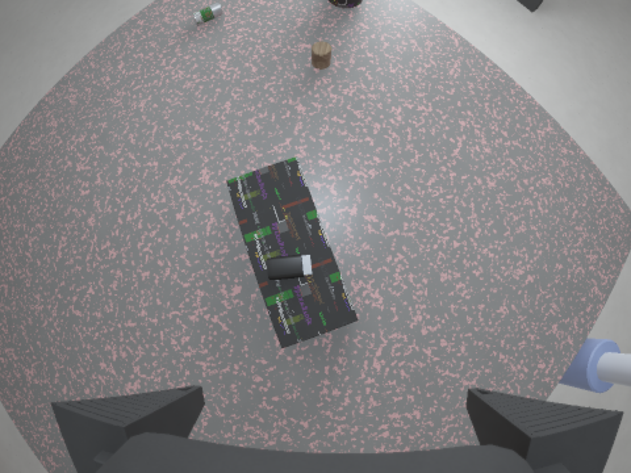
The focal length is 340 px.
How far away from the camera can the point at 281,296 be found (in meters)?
0.371

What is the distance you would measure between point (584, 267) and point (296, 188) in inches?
18.19

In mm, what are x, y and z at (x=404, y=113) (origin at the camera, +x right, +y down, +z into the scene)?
(129, -184, 474)

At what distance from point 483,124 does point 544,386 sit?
420mm

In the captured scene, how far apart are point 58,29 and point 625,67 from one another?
11.137ft

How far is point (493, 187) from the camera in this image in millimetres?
451

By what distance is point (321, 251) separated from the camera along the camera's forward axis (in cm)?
38.0

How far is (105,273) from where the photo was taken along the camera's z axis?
16.94 inches

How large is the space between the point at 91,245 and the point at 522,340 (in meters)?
0.643

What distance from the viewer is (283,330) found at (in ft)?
1.192

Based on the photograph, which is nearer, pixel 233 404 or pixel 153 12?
pixel 233 404

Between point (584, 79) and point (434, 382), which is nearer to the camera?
point (434, 382)

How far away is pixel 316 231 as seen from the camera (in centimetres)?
38.5

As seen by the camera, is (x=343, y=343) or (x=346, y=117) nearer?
(x=343, y=343)

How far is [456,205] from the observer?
17.53 inches

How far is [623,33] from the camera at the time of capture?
4.465 feet

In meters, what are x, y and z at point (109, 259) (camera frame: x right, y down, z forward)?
(-0.299, 0.033, 0.434)
